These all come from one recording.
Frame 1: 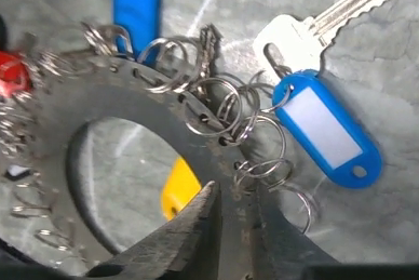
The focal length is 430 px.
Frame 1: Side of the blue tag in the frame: right.
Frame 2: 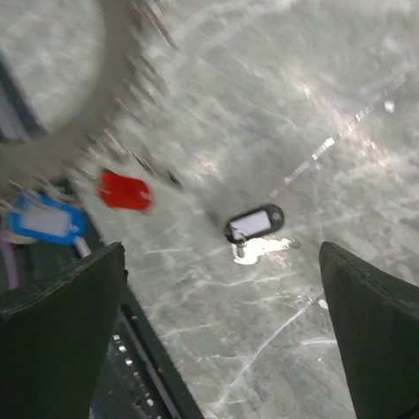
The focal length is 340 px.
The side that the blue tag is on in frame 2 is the left.
